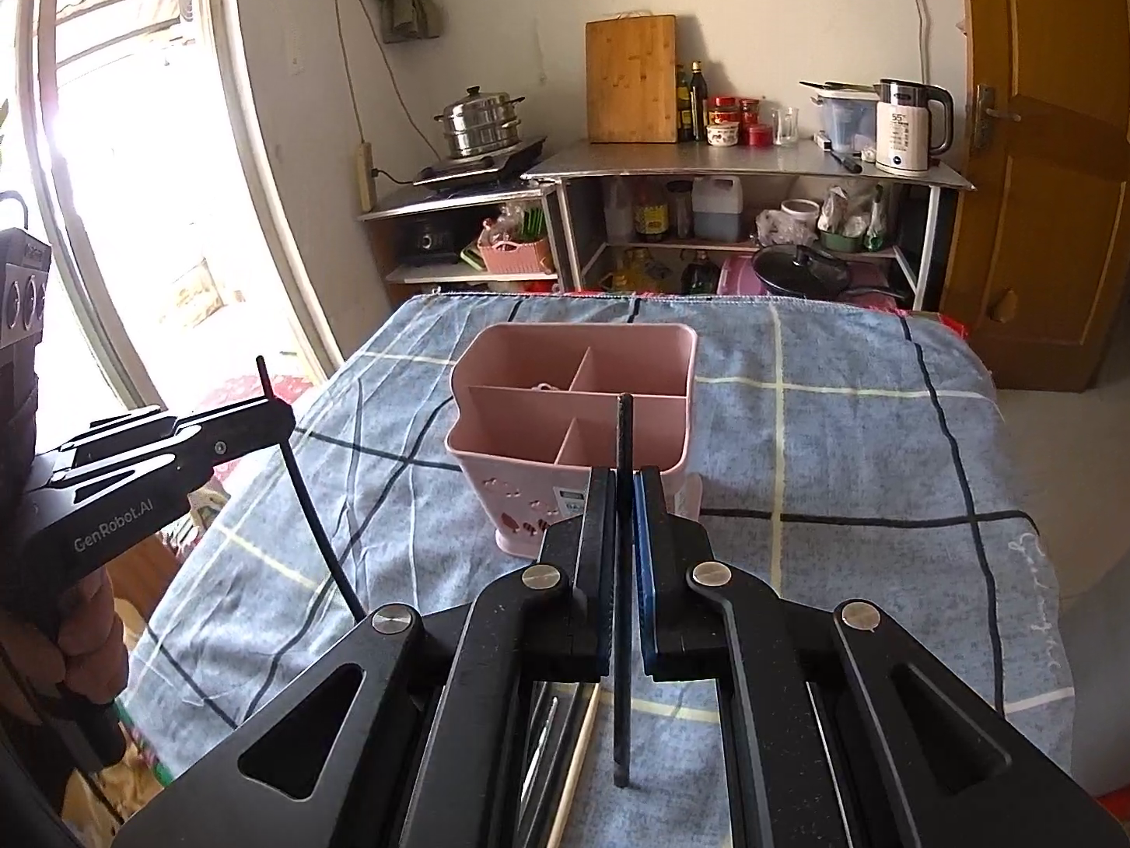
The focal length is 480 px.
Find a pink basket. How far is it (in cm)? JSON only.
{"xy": [520, 469], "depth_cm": 26.7}
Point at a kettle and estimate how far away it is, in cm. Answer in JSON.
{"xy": [904, 149], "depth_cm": 92.4}
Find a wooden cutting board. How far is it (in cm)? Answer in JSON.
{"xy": [632, 96], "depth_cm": 139.0}
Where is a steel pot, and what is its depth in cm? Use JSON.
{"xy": [477, 124], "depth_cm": 130.4}
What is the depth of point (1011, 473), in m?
0.302
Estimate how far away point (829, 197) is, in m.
1.304
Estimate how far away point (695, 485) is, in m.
0.364
